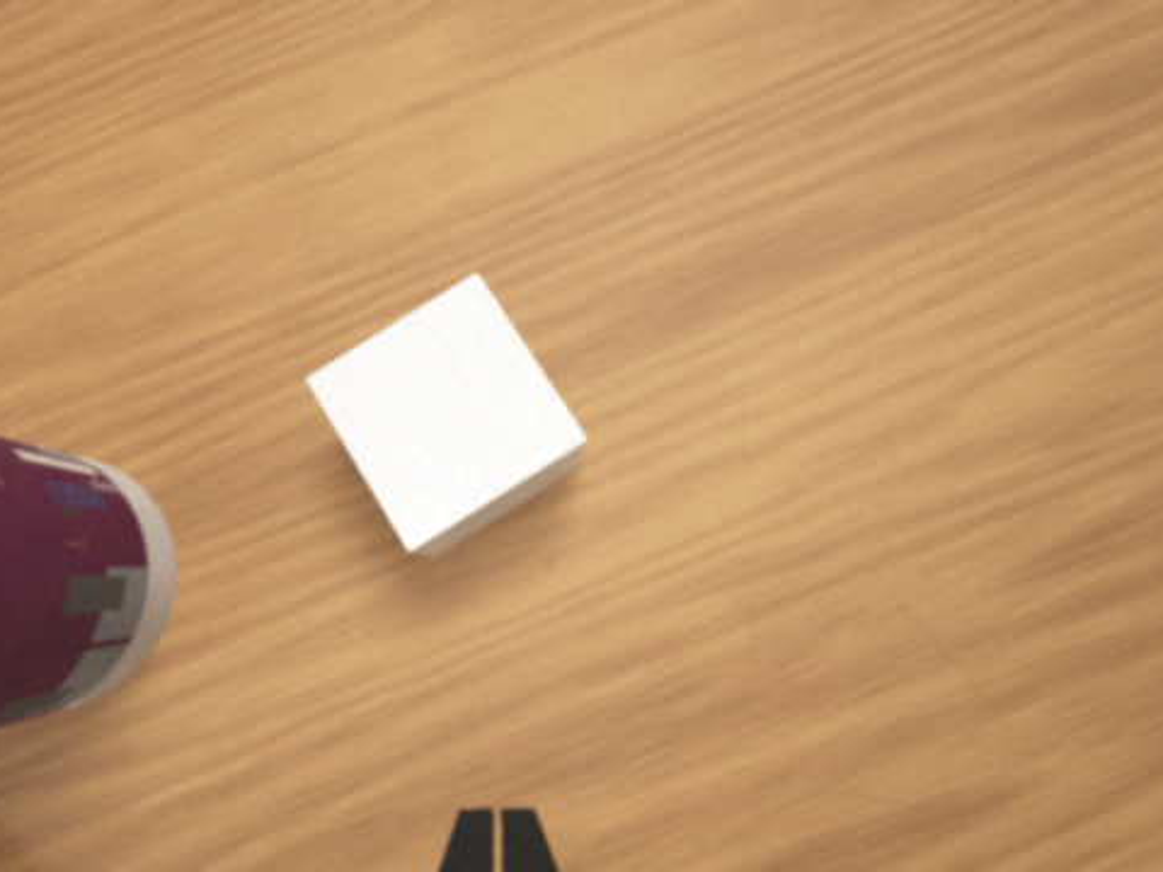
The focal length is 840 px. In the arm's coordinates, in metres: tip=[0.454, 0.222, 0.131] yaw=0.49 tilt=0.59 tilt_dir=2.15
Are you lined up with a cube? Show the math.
Cube: pixel (449, 417)
Going straight down, the gripper lands at: (524, 694)
Gap right in the image ~ -0.012 m
Gap up in the image ~ 0.058 m
Image right, in the arm's axes = (cos(yaw), sin(yaw)) = (cos(0.49), sin(0.49)) = (0.882, 0.471)
Image up, in the arm's axes = (-sin(yaw), cos(yaw)) = (-0.471, 0.882)
Move = gap right * image right + gap up * image up = -0.012 * (0.882, 0.471) + 0.058 * (-0.471, 0.882) = (-0.038, 0.046) m
Goal = tip + move = (0.454, 0.222) + (-0.038, 0.046) = (0.416, 0.268) m
Distance to move = sqrt((-0.038)**2 + 0.046**2) = 0.060 m
Lined up (within 0.02 m)? 0.060 >= 0.02, so no
